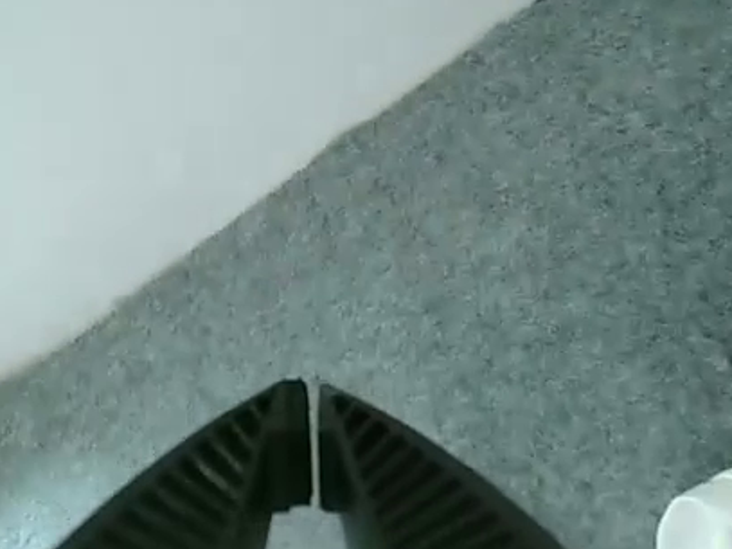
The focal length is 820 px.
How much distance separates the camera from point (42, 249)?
0.467 metres

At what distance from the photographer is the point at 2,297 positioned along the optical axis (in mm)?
488

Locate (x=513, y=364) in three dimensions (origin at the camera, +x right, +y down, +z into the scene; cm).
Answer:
(5.9, 3.6, 33.2)

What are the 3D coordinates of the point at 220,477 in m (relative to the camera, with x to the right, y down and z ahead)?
(-0.019, 0.026, 0.106)

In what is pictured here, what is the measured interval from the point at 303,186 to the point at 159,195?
0.088 m

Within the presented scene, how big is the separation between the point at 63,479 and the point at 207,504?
36.7cm

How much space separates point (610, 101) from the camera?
0.356m

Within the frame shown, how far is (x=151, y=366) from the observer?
435 mm

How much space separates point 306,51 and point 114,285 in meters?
0.194

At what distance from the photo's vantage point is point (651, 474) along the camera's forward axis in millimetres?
296

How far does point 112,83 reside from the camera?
0.407 m

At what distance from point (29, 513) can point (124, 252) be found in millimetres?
153

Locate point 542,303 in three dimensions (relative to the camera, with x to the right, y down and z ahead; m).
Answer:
(0.072, 0.012, 0.335)

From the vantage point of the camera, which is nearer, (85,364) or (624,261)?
(624,261)

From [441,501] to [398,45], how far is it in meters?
0.359

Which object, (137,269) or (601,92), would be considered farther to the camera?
(137,269)

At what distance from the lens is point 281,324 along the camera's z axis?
0.404 metres

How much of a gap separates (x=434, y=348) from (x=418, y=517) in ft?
0.852

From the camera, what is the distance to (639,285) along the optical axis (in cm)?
31.8

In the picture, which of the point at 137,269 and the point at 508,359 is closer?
the point at 508,359

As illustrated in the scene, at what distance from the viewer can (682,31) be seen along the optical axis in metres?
0.352
